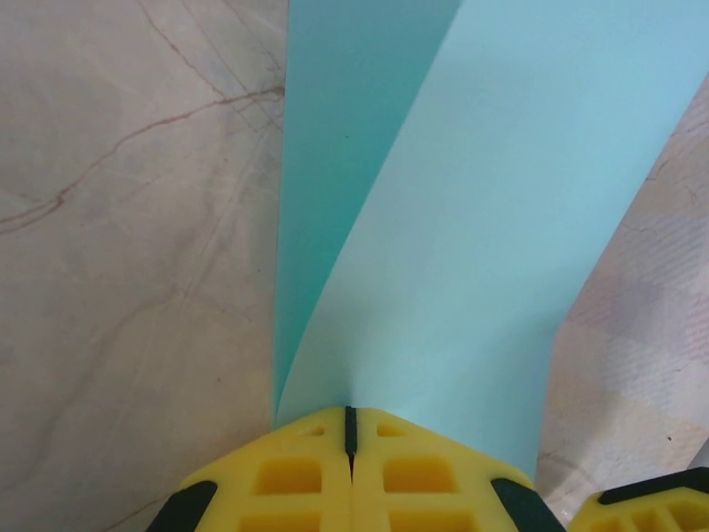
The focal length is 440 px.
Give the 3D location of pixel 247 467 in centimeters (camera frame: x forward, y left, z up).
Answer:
(6.6, 1.5, -3.0)

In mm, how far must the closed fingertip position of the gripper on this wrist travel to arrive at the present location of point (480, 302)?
49

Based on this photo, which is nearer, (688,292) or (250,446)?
(250,446)

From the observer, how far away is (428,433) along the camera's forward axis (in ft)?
0.248

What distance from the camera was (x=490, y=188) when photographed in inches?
4.23

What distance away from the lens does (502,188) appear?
110 mm

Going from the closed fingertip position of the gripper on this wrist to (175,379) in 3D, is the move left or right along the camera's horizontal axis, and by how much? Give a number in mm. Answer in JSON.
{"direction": "left", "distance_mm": 28}

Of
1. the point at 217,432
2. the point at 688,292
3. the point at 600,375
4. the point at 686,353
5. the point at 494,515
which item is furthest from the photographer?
the point at 686,353

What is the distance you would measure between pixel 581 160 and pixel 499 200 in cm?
4.5

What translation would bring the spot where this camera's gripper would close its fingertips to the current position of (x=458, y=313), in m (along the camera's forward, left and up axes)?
(0.017, -0.027, 0.024)

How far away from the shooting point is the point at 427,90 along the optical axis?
0.088 m

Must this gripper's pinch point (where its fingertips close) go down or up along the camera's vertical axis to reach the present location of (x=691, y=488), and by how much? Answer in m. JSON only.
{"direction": "down", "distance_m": 0.034}

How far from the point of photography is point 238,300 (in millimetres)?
73

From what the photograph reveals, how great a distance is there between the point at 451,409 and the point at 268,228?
76 mm

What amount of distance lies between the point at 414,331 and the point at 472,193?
0.117 ft

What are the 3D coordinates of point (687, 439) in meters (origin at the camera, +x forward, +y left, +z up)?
(0.314, -0.247, -0.125)

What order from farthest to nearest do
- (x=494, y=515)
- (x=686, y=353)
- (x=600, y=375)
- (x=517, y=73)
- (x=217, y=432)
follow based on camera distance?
(x=686, y=353) → (x=600, y=375) → (x=517, y=73) → (x=217, y=432) → (x=494, y=515)

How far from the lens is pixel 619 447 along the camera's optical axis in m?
0.221

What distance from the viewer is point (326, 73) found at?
74mm

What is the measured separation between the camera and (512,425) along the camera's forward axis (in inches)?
5.60

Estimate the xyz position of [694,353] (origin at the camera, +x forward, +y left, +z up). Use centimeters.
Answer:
(27.2, -21.9, -5.4)

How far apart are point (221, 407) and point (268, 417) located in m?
0.011

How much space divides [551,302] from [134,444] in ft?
0.409

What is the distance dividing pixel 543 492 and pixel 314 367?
5.48 inches

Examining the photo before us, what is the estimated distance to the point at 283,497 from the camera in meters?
0.058

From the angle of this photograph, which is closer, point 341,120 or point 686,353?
point 341,120
